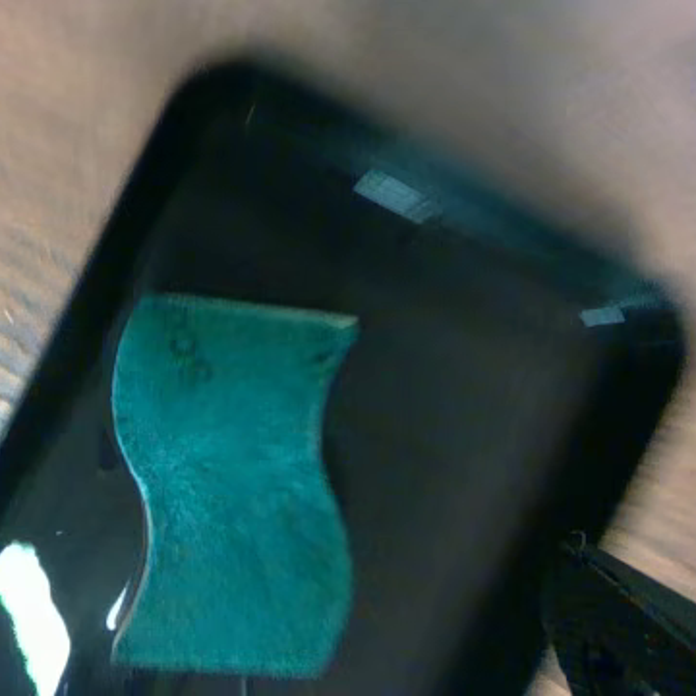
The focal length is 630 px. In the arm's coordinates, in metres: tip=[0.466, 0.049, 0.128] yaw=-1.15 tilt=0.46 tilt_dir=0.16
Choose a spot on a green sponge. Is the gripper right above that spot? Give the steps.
Green sponge: pixel (225, 364)
Going straight down, the gripper lands at: (216, 453)
Gap right in the picture ≈ 0.003 m
Gap up in the picture ≈ 0.028 m
Picture right, in the arm's axes = (cos(yaw), sin(yaw)) = (cos(-1.15), sin(-1.15)) = (0.408, -0.913)
Picture up, in the arm's axes = (-sin(yaw), cos(yaw)) = (0.913, 0.408)
Move = gap right × picture right + gap up × picture up = 0.003 × (0.408, -0.913) + 0.028 × (0.913, 0.408) = (0.027, 0.009) m
Target = tip + move = (0.466, 0.049) + (0.027, 0.009) = (0.493, 0.058) m
Length of the move = √(0.027² + 0.009²) = 0.028 m
Lined up (within 0.02 m)? 0.028 ≥ 0.02, so no
